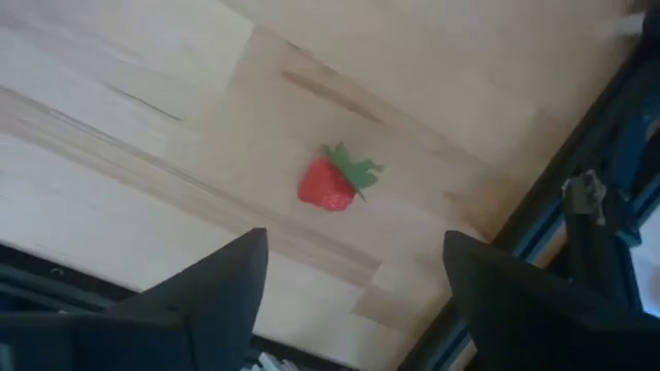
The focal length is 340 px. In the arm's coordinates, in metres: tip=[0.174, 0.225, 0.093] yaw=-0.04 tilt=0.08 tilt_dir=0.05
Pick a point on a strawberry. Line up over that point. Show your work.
Strawberry: at (335, 183)
Going straight down, the gripper lands at: (338, 160)
Error right in the picture ~ -0.004 m
Error up in the picture ~ -0.010 m
Picture right, in the arm's axes = (cos(yaw), sin(yaw)) = (cos(-0.04), sin(-0.04)) = (0.999, -0.040)
Picture up, in the arm's axes = (-sin(yaw), cos(yaw)) = (0.040, 0.999)
Move = error right * picture right + error up * picture up = -0.004 * (0.999, -0.040) + (-0.010) * (0.040, 0.999) = (-0.004, -0.010) m
New position = tip + move = (0.174, 0.225) + (-0.004, -0.010) = (0.170, 0.215) m
Length of the move = sqrt((-0.004)**2 + (-0.010)**2) = 0.011 m
Already lined up (within 0.02 m)? 0.011 < 0.02, so yes
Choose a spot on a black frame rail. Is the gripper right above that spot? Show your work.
Black frame rail: at (588, 217)
Going straight down, the gripper lands at: (338, 160)
Error right in the picture ~ 0.134 m
Error up in the picture ~ -0.026 m
Picture right, in the arm's axes = (cos(yaw), sin(yaw)) = (cos(-0.04), sin(-0.04)) = (0.999, -0.040)
Picture up, in the arm's axes = (-sin(yaw), cos(yaw)) = (0.040, 0.999)
Move = error right * picture right + error up * picture up = 0.134 * (0.999, -0.040) + (-0.026) * (0.040, 0.999) = (0.133, -0.031) m
New position = tip + move = (0.174, 0.225) + (0.133, -0.031) = (0.307, 0.194) m
Length of the move = sqrt(0.133**2 + (-0.031)**2) = 0.137 m
Lined up (within 0.02 m)? 0.137 >= 0.02, so no
